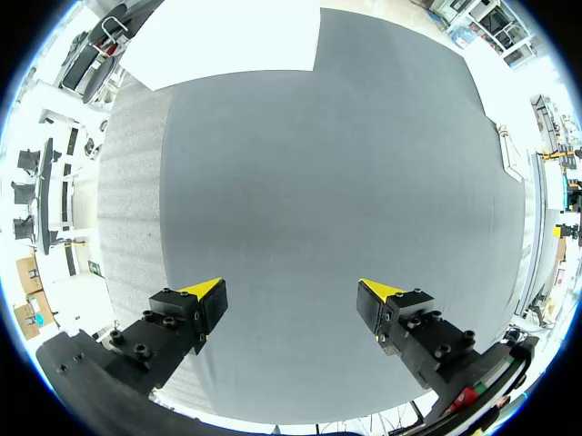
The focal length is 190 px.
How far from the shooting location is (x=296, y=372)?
325 mm

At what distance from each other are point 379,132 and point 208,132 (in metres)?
0.32

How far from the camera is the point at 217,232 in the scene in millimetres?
315

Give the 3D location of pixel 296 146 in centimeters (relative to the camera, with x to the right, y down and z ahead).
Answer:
(0.9, -11.8, 30.9)

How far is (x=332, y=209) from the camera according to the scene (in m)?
0.31

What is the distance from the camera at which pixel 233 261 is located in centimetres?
31.6

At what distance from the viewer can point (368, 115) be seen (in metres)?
0.31

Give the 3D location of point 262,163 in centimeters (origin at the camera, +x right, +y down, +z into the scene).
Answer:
(-4.7, -9.0, 31.0)

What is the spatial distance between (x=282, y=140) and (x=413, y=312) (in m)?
0.31

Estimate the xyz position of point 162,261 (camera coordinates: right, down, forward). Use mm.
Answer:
(-259, 90, 320)

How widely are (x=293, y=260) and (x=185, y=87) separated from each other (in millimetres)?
424

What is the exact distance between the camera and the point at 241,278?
1.042ft

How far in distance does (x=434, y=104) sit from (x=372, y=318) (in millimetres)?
492

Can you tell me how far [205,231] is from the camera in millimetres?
315

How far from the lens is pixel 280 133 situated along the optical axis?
12.13 inches

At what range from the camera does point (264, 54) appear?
238 mm

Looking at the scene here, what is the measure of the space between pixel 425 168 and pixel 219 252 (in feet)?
1.39

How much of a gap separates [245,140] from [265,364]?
0.46 m
